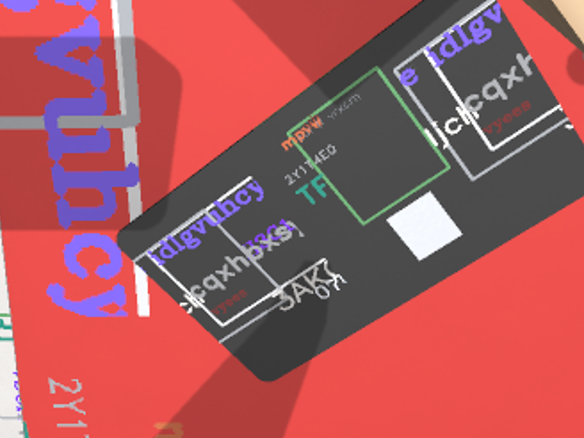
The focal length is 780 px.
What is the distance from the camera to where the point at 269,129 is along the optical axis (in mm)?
152

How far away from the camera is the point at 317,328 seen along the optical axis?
0.581ft

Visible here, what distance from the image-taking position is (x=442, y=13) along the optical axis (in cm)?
14.4

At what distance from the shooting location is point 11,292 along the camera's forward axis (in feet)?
0.546

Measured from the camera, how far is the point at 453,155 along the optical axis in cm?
15.8

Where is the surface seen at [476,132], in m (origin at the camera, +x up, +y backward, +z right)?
(0.016, -0.156, 0.035)

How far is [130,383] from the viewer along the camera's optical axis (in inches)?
7.18

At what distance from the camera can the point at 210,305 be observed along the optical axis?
17.1 cm

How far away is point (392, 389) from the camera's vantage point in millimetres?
189
